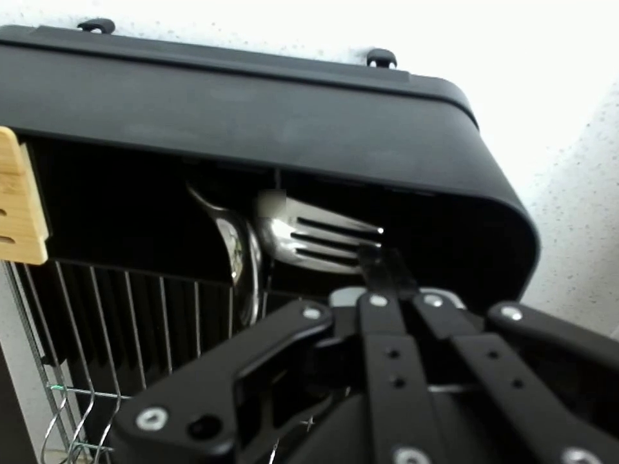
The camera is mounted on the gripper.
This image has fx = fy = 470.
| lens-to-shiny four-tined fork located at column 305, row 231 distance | 17.7 centimeters |
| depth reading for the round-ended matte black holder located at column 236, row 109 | 20.7 centimeters |
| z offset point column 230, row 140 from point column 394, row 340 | 7.4 centimeters |
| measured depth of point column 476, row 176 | 17.8 centimeters |
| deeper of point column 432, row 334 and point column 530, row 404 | point column 432, row 334 |
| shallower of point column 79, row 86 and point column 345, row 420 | point column 345, row 420 |
